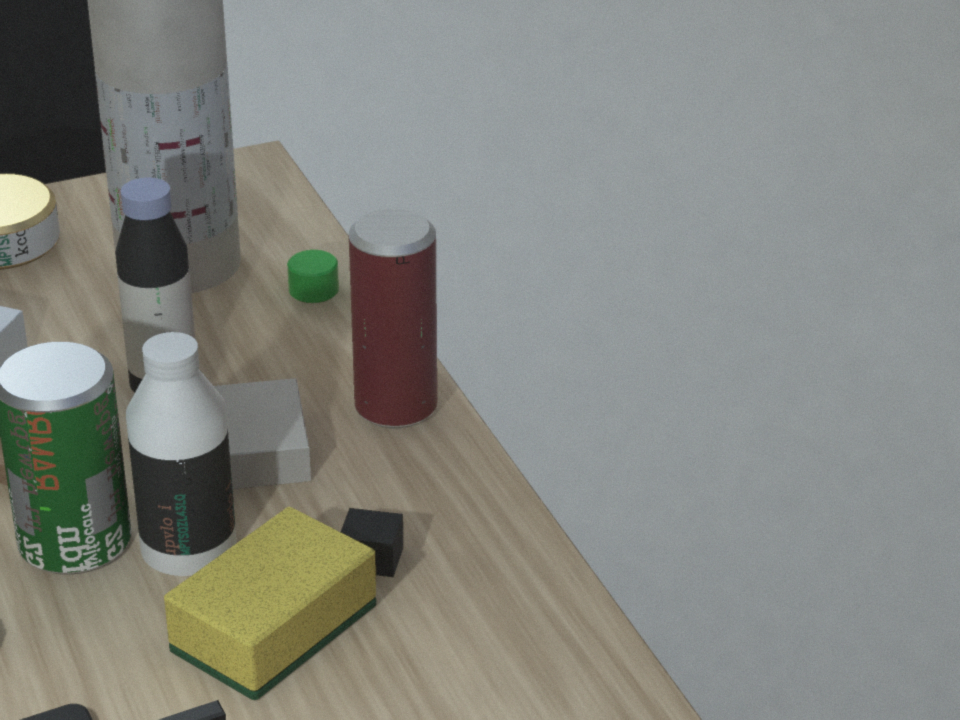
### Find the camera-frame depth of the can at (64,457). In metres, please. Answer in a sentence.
The estimated depth of the can at (64,457) from the camera is 1.13 m.

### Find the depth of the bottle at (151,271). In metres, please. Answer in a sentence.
The estimated depth of the bottle at (151,271) from the camera is 1.28 m.

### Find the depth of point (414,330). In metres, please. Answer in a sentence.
The estimated depth of point (414,330) from the camera is 1.26 m.

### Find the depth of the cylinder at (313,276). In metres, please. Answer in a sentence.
The estimated depth of the cylinder at (313,276) from the camera is 1.41 m.

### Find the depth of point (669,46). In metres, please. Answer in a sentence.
The estimated depth of point (669,46) from the camera is 3.25 m.

